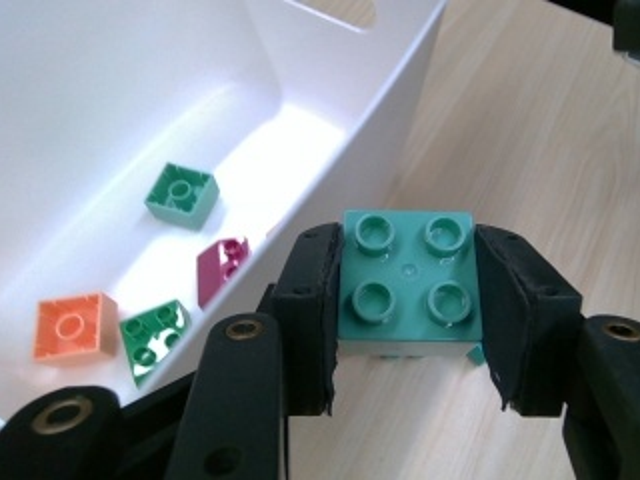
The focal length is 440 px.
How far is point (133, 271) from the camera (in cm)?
26.1
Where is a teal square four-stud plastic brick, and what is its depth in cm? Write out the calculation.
Location: (409, 287)
Endpoints: (411, 211), (411, 355)
Span in pixels = 355 - 211 = 144 px
Real span ≈ 3.6 cm
Depth = focal length · real span / span in pixels = 440 · 3.6 / 144 = 11.0 cm
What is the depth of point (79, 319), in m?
0.223
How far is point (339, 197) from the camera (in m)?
0.169
